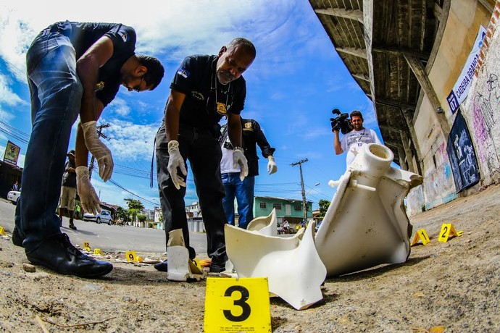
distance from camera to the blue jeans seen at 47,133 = 1.6 m.
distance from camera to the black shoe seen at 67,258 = 1.5 m.
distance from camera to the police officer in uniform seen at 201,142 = 2.4 m.
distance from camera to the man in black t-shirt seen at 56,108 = 1.6 m.
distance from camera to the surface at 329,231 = 1.8 m.
